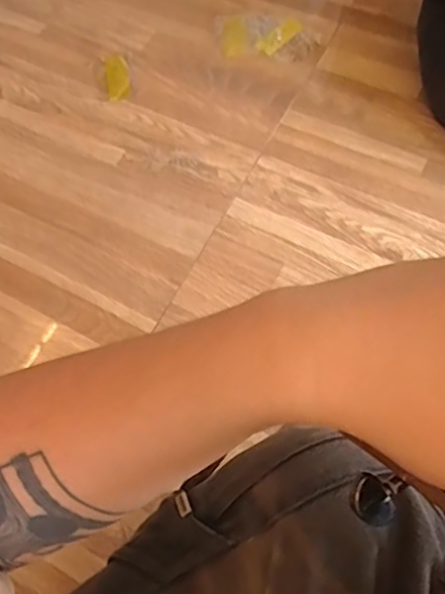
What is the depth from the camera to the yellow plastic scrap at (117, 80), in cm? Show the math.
Edges: (113, 55), (120, 100)
Real size across the line of sight ≈ 6.6 cm
Apparent size = √((120 - 113)² + (100 - 55)²) = 46 px
Focal length ≈ 580 px
Depth = focal length × real size / apparent size = 580 × 6.6 / 46 = 83.2 cm
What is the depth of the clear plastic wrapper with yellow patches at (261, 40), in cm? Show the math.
Edges: (217, 33), (318, 40)
Real size across the line of sight ≈ 14.8 cm
Apparent size = √((318 - 217)² + (40 - 33)²) = 101 px
Depth = focal length × real size / apparent size = 580 × 14.8 / 101 = 85.0 cm
